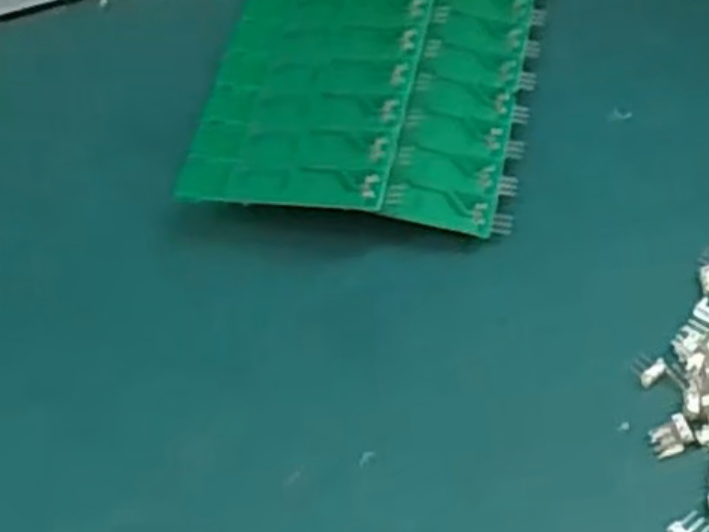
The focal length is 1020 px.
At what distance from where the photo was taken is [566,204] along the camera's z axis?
0.304 meters

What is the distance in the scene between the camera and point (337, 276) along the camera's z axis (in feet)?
1.012

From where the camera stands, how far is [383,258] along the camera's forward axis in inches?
12.11

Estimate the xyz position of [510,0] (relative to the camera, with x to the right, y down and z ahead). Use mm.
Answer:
(53, -90, 341)

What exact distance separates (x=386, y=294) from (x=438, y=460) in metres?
0.054

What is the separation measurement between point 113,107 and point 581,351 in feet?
0.596

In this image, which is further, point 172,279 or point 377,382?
point 172,279

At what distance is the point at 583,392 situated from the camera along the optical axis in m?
0.275

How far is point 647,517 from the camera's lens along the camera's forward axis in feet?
0.834

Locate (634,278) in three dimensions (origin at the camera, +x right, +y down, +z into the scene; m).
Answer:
(0.081, 0.004, 0.289)

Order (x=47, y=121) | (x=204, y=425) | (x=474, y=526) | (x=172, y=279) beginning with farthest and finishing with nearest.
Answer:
(x=47, y=121), (x=172, y=279), (x=204, y=425), (x=474, y=526)

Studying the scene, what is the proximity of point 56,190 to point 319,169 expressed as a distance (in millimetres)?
95

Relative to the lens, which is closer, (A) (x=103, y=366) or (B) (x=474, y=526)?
(B) (x=474, y=526)

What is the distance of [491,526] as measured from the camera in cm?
26.2

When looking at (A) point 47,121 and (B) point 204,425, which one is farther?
(A) point 47,121

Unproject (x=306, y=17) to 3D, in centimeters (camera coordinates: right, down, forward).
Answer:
(-1.5, -8.1, 33.4)

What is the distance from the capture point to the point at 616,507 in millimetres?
258

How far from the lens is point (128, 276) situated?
1.055ft

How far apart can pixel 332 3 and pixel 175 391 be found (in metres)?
0.134

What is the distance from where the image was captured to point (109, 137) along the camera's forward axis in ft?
1.155

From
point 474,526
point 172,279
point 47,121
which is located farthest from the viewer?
point 47,121

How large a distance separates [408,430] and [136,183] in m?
0.128

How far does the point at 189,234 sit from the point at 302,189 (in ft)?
0.158
